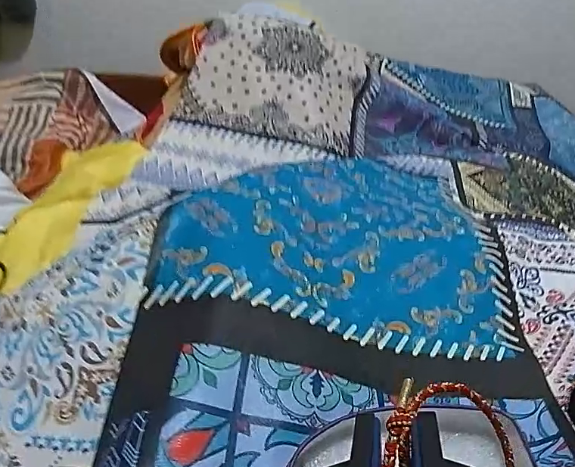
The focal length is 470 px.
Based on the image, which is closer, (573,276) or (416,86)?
(573,276)

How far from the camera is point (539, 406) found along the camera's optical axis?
0.680ft

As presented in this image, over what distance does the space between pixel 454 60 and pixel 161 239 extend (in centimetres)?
142.1

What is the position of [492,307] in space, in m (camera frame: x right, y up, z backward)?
(0.128, -0.045, -0.269)

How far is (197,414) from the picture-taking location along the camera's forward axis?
179mm

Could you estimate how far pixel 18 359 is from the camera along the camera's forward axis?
211 millimetres

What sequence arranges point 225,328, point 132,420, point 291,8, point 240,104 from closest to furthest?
point 132,420
point 225,328
point 240,104
point 291,8

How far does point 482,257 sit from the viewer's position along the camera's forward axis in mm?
298

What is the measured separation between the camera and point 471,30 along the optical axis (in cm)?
133.9

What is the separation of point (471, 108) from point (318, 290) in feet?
2.090

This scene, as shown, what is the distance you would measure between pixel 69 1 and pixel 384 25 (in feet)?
3.441

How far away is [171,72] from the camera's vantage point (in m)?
0.804

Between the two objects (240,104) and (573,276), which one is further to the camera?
(240,104)

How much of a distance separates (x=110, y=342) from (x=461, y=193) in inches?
13.91

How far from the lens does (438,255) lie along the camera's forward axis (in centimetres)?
29.2

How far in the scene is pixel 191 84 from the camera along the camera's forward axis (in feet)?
1.856

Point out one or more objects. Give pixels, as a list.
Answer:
- red-and-gold braided bracelet (477, 421)

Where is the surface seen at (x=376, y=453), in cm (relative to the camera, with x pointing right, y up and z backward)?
(1.8, -4.8, -9.3)
